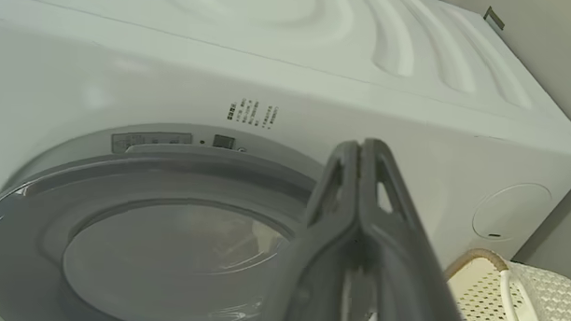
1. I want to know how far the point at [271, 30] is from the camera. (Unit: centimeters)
47.1 centimeters
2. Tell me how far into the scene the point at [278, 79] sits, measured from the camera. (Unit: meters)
0.423 meters
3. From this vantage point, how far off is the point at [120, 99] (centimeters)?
42.2 centimeters
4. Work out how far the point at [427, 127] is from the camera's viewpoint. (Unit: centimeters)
45.0 centimeters
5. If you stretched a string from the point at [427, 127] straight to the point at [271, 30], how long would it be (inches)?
7.4 inches
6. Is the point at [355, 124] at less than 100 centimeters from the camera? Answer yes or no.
yes
